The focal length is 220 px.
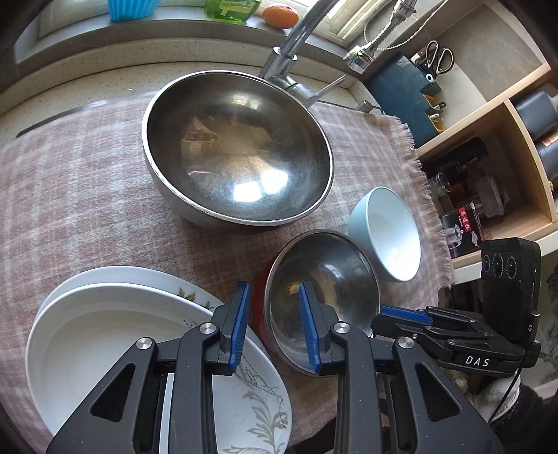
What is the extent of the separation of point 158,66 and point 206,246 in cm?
32.8

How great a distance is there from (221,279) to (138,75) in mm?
337

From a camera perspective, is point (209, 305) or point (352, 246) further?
point (352, 246)

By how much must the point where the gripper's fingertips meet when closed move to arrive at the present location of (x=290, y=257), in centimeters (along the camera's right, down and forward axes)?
(1.2, -1.5, 3.8)

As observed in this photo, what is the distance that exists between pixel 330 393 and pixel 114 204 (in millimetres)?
277

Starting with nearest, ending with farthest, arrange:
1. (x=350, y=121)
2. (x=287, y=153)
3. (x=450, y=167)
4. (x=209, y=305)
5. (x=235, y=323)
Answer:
(x=235, y=323) < (x=209, y=305) < (x=287, y=153) < (x=350, y=121) < (x=450, y=167)

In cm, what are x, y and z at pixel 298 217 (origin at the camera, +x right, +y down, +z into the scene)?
(1.4, -0.9, 13.1)

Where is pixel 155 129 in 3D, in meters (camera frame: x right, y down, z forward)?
(-0.080, -0.069, 0.115)

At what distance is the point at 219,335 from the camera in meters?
0.08

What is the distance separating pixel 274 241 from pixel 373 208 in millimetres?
128

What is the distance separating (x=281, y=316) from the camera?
158 millimetres

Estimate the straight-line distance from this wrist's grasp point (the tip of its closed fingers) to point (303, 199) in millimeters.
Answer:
69

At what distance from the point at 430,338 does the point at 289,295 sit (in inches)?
4.64

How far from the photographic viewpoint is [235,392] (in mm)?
117

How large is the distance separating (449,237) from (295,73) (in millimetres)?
533

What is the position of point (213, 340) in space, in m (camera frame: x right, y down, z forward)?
(-0.024, 0.042, 0.073)

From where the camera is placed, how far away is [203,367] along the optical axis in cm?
5.8

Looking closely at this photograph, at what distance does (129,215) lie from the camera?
0.14m

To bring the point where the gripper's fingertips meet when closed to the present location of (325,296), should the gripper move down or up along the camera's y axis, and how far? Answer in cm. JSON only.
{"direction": "down", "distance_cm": 2.2}

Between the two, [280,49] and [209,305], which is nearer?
[209,305]

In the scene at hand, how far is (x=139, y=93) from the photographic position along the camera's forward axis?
21.1cm

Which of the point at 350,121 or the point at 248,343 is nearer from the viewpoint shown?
the point at 248,343

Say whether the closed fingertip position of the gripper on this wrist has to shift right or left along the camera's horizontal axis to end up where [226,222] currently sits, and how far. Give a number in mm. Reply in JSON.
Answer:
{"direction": "left", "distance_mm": 25}

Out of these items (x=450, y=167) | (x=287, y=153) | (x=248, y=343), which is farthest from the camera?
(x=450, y=167)

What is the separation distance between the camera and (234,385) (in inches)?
4.61

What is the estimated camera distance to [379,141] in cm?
38.3

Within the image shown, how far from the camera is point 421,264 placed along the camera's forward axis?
1.074ft
